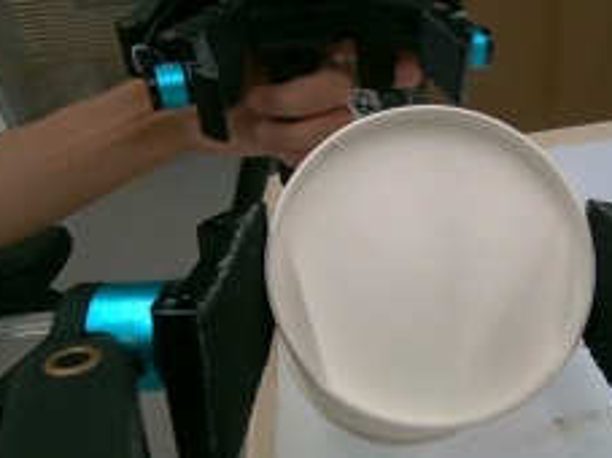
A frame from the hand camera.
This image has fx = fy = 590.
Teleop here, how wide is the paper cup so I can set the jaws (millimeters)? About 55 mm
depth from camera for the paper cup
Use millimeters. About 103 mm
